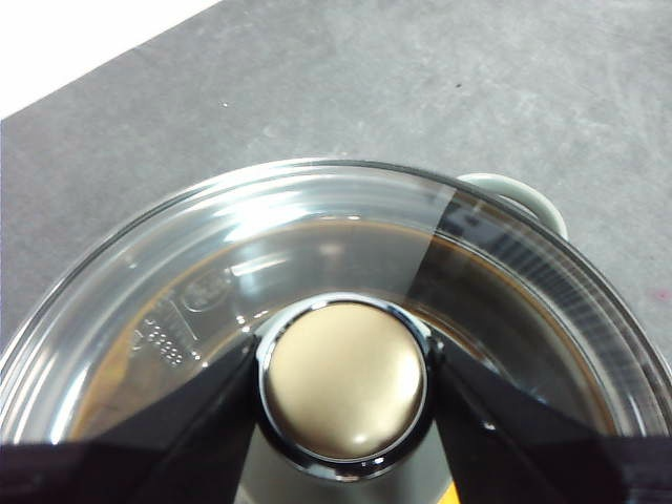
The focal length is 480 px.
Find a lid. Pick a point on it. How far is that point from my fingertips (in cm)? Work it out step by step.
Where the fingertips would meet: at (343, 349), depth ≈ 13.3 cm
Lid: at (190, 280), depth ≈ 19.8 cm
Ahead = object depth - fingertip depth = 19.8 - 13.3 = 6.5 cm
Right of the fingertips ≈ -6.4 cm
Down from the fingertips ≈ -1.5 cm
Straight-line distance = sqrt(ahead^2 + right^2 + down^2) = sqrt(6.5^2 + (-6.4)^2 + (-1.5)^2) = 9.2 cm
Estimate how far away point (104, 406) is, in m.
0.181
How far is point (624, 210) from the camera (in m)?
0.389
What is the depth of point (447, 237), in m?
0.206
